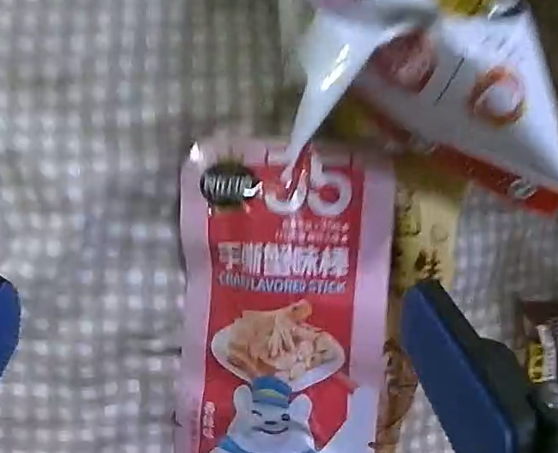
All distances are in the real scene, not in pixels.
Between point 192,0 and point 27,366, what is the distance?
119mm

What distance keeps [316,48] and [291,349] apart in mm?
80

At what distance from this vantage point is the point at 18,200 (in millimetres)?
132

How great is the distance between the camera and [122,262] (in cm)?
14.4

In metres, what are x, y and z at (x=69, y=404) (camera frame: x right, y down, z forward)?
(-0.060, 0.055, 0.142)

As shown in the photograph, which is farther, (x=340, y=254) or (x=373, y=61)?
(x=340, y=254)

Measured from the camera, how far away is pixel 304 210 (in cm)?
14.3

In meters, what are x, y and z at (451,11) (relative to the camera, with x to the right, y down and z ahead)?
(0.042, -0.049, 0.113)

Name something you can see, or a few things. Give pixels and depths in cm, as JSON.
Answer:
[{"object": "white bag", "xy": [429, 55], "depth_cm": 10.7}, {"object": "pink crab stick pack", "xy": [283, 330], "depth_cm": 14.4}]

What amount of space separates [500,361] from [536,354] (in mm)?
124

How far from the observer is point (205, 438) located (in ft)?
0.489

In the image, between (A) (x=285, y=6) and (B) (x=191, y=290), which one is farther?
(B) (x=191, y=290)

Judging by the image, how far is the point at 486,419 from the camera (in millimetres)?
76

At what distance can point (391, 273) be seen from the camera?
146 mm

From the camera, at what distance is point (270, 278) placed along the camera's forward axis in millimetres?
143

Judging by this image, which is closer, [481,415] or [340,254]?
[481,415]

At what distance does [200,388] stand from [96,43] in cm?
10.3

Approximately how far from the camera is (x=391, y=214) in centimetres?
14.3
